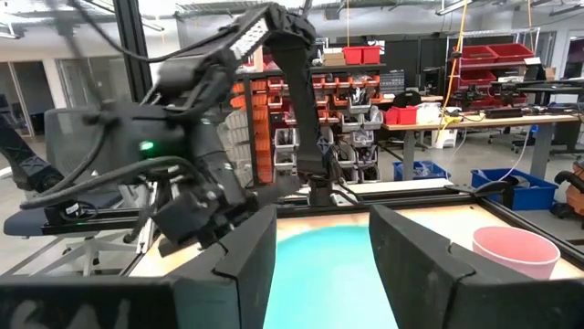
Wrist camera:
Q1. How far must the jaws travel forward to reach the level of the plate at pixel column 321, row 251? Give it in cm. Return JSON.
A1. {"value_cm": 33.9}

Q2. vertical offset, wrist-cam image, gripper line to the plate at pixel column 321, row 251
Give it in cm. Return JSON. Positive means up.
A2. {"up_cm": -27.0}

